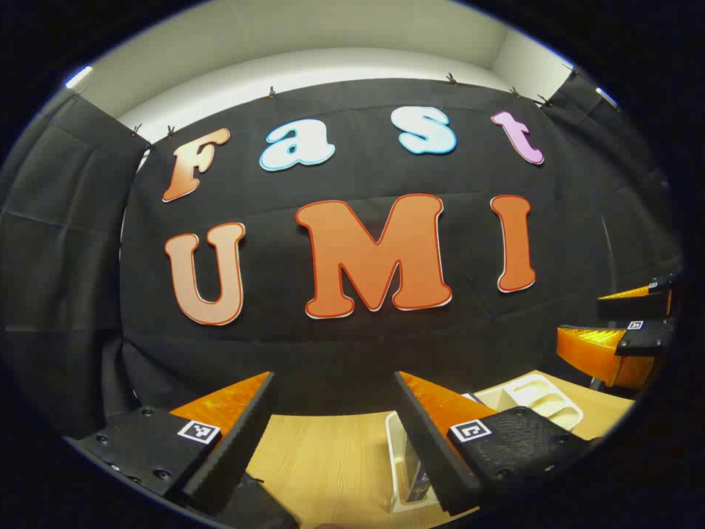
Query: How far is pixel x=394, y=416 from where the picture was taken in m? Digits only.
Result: 0.380
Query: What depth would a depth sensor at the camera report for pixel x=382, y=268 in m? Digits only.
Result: 0.586
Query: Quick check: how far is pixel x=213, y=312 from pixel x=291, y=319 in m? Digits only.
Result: 0.248
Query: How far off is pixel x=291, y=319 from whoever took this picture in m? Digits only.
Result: 0.592
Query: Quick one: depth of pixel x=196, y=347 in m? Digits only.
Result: 0.599
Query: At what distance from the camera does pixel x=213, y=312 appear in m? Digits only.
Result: 0.591
